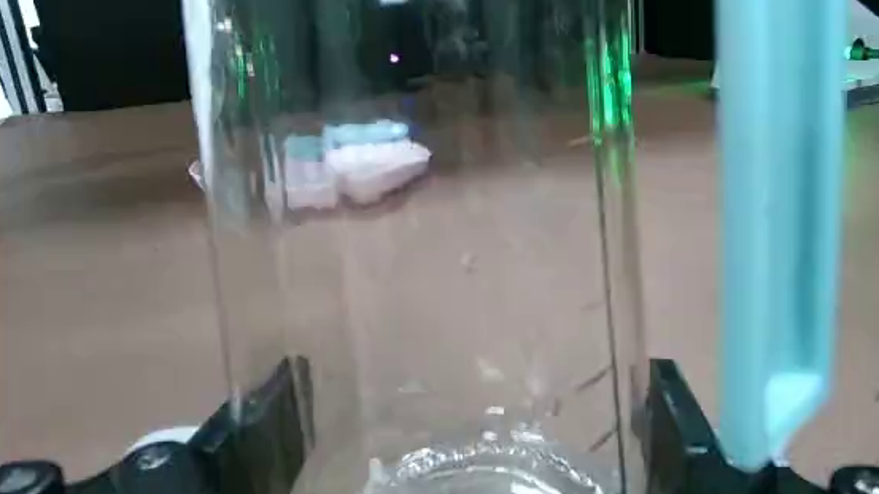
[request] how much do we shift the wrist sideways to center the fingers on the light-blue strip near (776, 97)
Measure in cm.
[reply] Looks like 4.8 centimetres to the right.
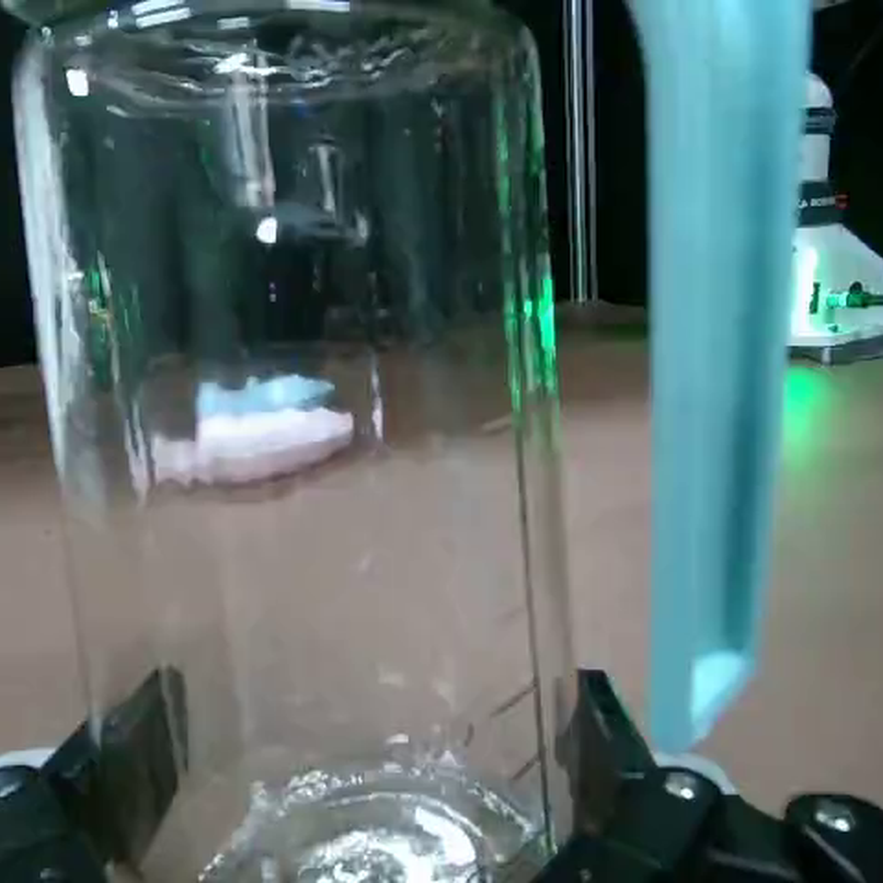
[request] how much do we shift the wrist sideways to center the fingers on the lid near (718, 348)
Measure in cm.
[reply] Looks like 4.9 centimetres to the right.
